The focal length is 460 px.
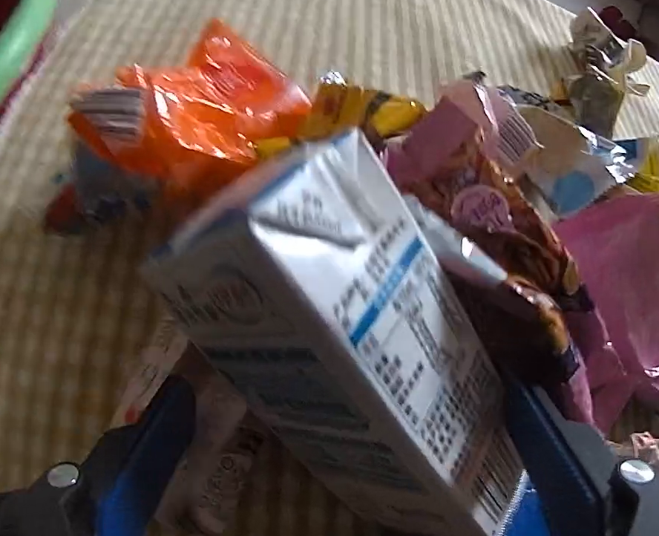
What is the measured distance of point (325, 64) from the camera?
9.00 inches

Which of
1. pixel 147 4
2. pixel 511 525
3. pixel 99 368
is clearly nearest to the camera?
pixel 511 525

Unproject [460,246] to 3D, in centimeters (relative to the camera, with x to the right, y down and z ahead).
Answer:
(3.0, -0.5, 10.2)

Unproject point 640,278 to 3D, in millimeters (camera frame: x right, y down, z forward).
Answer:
(123, 5, 151)

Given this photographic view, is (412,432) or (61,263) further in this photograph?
(61,263)

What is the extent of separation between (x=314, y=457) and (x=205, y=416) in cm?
3.1

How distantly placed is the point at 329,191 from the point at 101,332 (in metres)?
0.115

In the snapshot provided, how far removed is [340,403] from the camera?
0.088m

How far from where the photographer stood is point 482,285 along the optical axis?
0.330 ft

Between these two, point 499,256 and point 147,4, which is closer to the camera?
point 499,256

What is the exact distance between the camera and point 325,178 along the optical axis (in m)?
0.081

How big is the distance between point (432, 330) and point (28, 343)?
0.470 feet

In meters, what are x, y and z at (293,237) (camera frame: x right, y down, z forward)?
(-0.006, -0.005, 0.074)

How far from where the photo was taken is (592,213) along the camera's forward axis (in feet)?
0.520

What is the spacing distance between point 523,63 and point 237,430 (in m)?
0.292

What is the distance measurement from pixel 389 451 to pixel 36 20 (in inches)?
9.44

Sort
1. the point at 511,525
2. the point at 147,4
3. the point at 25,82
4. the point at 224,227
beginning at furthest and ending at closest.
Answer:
the point at 147,4
the point at 25,82
the point at 511,525
the point at 224,227

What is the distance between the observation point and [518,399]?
0.101 m

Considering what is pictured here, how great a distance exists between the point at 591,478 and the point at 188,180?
0.131 meters

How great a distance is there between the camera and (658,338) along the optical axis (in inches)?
6.42

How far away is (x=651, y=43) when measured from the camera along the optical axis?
118.8cm

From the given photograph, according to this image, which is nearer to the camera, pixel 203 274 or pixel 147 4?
pixel 203 274

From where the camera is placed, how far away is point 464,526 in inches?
4.03
